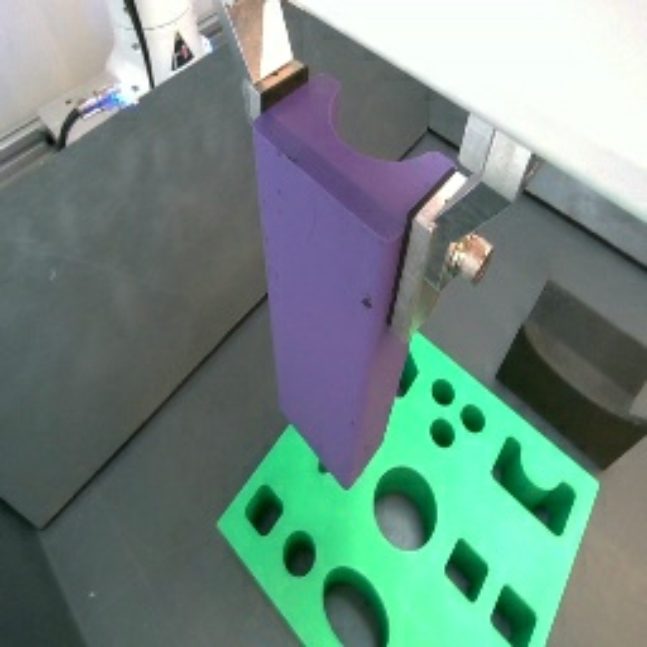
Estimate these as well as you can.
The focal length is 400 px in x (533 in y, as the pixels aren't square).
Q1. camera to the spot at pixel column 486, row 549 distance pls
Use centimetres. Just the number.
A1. 31.2

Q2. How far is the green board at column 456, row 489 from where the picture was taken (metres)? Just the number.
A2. 0.334

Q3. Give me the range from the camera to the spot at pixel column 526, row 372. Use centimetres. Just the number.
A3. 40.1

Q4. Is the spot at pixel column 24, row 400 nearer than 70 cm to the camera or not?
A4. yes

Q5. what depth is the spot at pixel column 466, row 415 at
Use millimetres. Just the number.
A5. 380

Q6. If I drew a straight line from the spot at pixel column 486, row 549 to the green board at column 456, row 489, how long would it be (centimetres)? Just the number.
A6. 4.1

